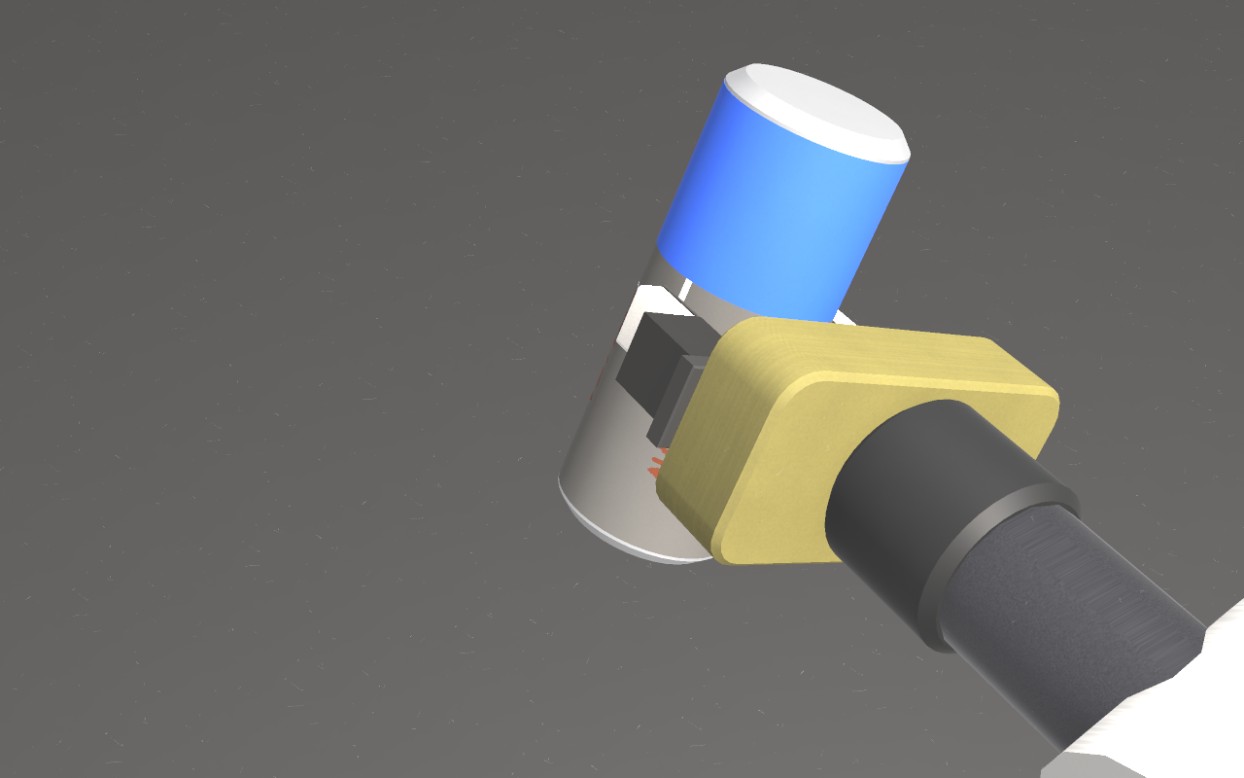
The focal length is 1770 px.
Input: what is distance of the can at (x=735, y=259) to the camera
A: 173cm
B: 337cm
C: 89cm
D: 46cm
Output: D
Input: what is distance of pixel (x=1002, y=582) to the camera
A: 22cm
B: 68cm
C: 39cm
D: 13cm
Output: C
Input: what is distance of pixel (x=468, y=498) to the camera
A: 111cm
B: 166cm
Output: B
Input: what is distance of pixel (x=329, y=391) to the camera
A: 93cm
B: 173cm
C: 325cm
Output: B
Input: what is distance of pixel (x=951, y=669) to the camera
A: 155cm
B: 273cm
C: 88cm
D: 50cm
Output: A
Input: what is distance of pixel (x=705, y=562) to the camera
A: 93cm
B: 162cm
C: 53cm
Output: B
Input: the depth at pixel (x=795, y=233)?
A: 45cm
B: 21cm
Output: A
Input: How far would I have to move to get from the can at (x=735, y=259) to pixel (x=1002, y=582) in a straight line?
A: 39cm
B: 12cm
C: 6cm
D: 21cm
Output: B
